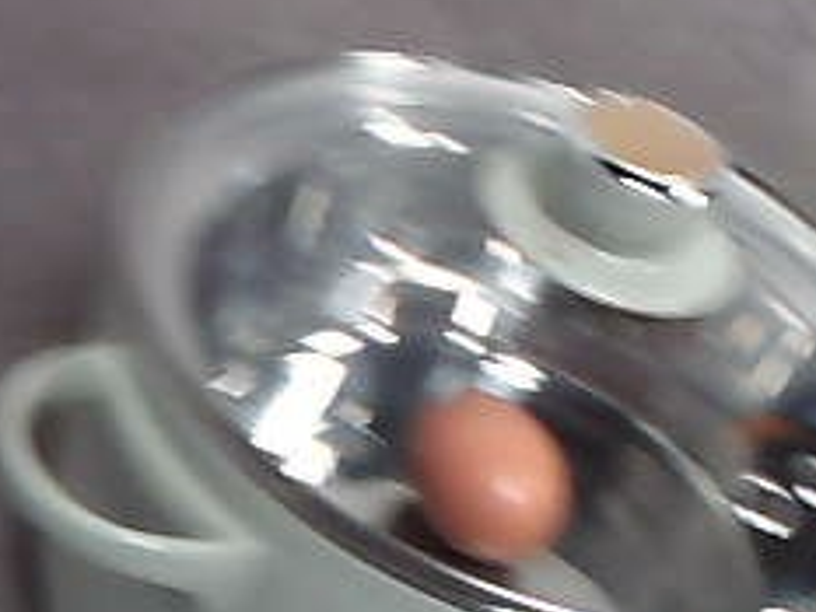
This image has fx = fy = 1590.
In camera coordinates, the brown egg at (x=495, y=480) has a depth of 452 millimetres.
To fit around the brown egg at (x=495, y=480), the fingers should spread 44 millimetres.
